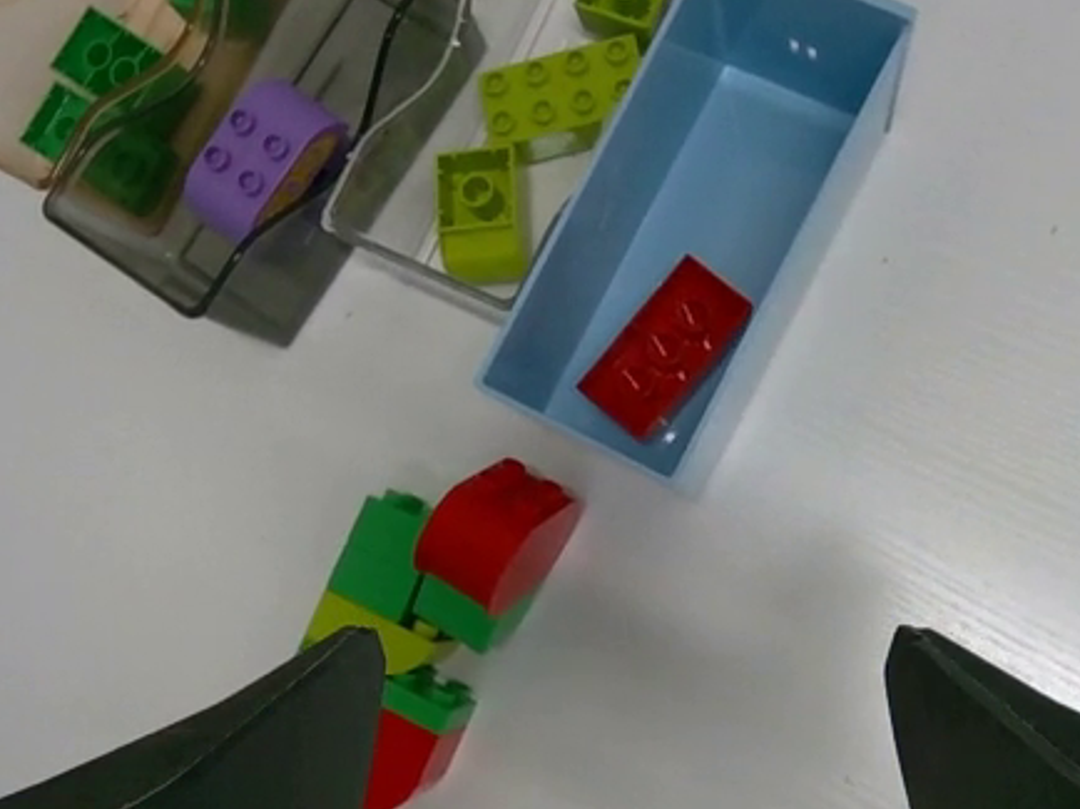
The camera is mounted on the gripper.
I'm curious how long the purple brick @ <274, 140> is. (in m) About 0.060m, I think.
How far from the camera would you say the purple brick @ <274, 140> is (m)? 0.356m.
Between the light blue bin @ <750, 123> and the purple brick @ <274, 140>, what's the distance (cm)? That's roughly 17.9cm.
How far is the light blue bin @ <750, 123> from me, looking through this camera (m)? Looks like 0.380m.
